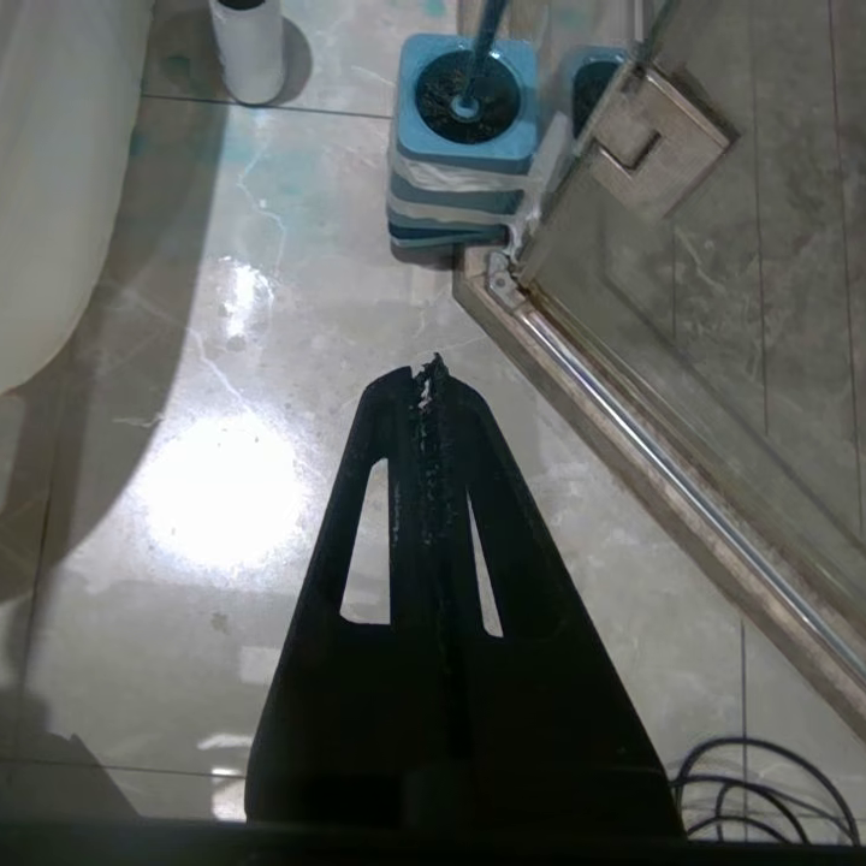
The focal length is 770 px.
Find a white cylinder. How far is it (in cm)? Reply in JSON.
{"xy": [245, 48], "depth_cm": 65.0}
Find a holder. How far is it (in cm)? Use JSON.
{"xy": [457, 153], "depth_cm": 53.2}
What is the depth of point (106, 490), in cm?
63.5
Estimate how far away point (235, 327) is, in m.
0.667
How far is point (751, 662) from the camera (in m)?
0.583
